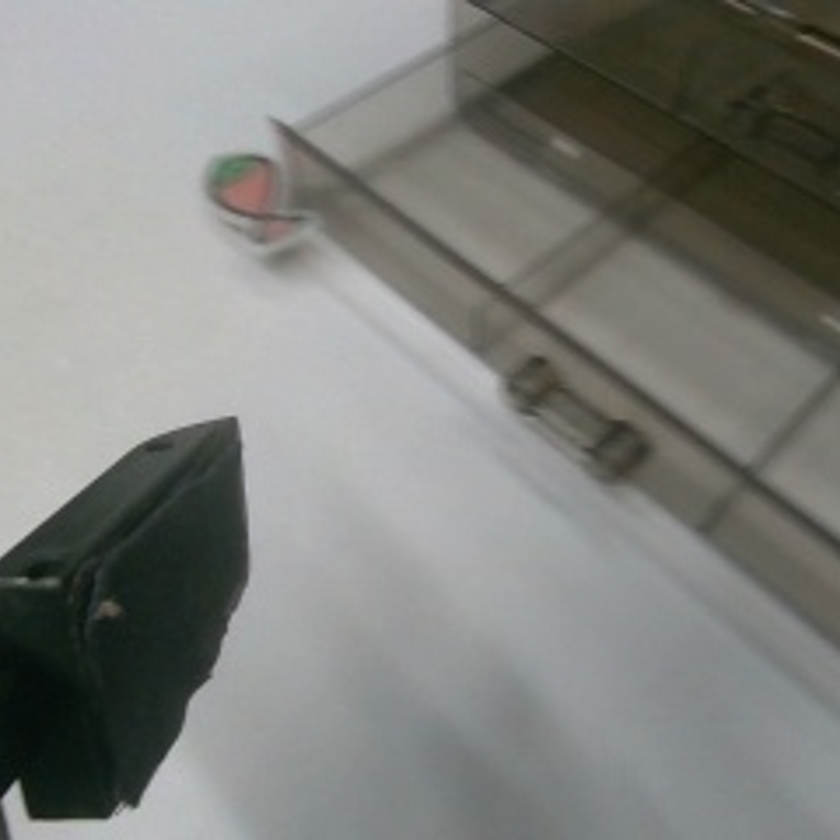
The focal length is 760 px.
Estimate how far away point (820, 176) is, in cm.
17.5
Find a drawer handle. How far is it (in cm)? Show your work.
Position in the image: (600, 439)
Endpoints: (518, 369), (633, 467)
Size in the image = √((633 − 518)² + (467 − 369)²) = 151 px
True size ≈ 3.4 cm
Distance from the camera = focal length × true size / size in the image = 760 × 3.4 / 151 = 17.1 cm
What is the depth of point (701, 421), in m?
0.189
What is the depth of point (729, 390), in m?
0.195
